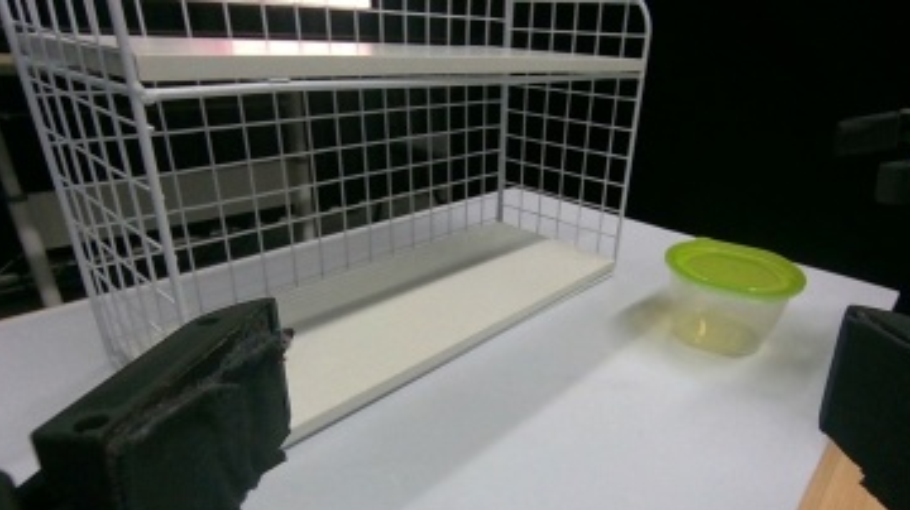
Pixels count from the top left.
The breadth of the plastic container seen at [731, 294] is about 3.2 inches.
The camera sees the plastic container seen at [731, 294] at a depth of 15.2 inches.
